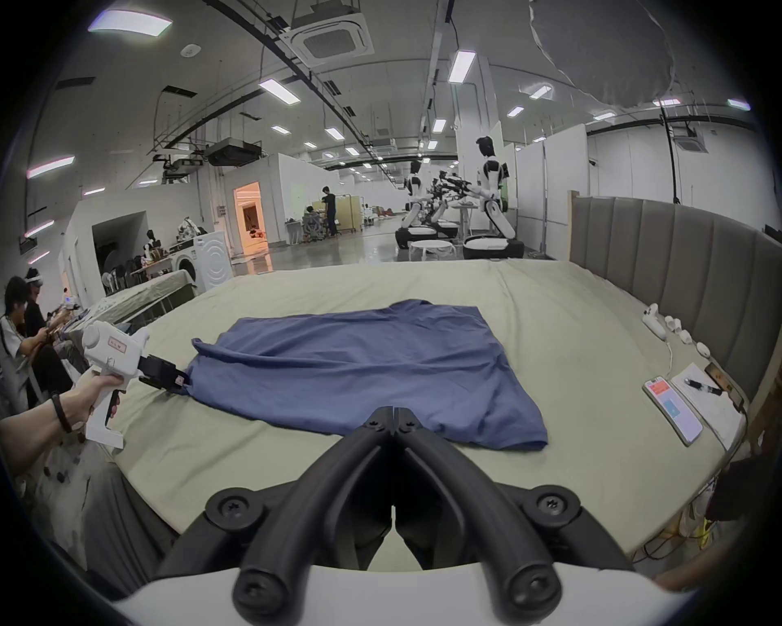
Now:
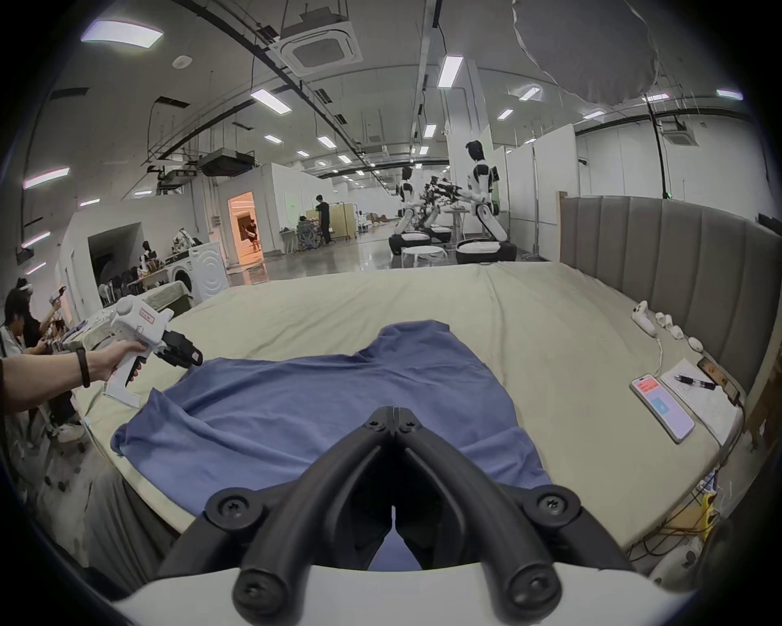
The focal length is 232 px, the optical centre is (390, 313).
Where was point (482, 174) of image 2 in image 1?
[492, 170]
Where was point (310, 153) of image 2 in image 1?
[318, 145]
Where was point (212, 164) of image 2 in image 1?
[218, 153]
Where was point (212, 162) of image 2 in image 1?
[219, 151]
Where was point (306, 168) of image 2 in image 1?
[313, 159]
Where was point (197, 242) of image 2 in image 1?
[202, 231]
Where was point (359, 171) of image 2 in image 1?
[367, 164]
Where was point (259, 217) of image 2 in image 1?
[265, 208]
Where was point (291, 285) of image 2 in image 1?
[297, 275]
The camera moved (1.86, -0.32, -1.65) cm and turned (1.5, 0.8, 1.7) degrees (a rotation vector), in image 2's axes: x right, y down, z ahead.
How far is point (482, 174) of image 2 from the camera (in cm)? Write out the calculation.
In image 1: (492, 170)
Lens distortion: too large to triangulate
Estimated depth ≈ 203.4 cm
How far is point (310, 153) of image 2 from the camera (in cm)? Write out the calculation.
In image 1: (318, 145)
Lens distortion: too large to triangulate
Estimated depth ≈ 675.8 cm
